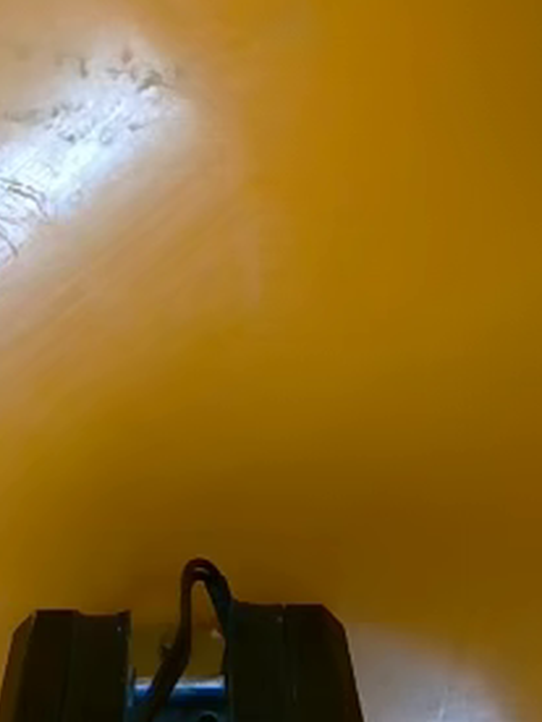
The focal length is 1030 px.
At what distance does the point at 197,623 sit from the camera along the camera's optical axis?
11.1 cm

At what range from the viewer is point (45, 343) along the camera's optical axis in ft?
0.335

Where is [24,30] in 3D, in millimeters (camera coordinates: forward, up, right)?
(93, 31, -23)

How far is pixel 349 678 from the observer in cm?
9.7

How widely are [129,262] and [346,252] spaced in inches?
0.82

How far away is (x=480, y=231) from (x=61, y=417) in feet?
0.147

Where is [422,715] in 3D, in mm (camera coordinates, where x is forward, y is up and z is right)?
(114, -35, 15)

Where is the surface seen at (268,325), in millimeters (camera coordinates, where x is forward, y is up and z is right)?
(101, 4, 0)

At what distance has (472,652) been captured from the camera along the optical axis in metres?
0.112

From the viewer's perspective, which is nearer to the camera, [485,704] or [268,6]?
[268,6]

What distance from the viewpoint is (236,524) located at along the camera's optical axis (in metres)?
0.108

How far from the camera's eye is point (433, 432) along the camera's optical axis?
0.343ft

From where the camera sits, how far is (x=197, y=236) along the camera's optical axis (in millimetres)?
99

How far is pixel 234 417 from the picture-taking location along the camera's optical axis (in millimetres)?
104

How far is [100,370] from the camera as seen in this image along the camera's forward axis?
0.103 metres

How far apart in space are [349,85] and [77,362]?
3.8 centimetres

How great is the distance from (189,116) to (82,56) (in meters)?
0.012
